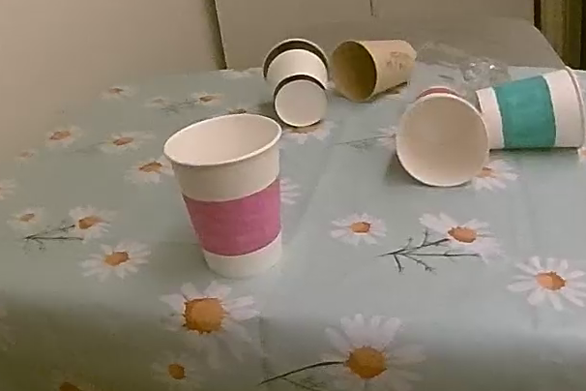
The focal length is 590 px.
- For a robot that picked up the pink-banded paper cup at (227,231), which way would it carry it to reach the teal-banded cup at (534,113), left or right in the frame?
= right
- Down or up in the picture: which way must the teal-banded cup at (534,113) go to end up at the pink-banded paper cup at (227,231)?
= down
- Is the width of the pink-banded paper cup at (227,231) shorter than 11cm?
= Yes.
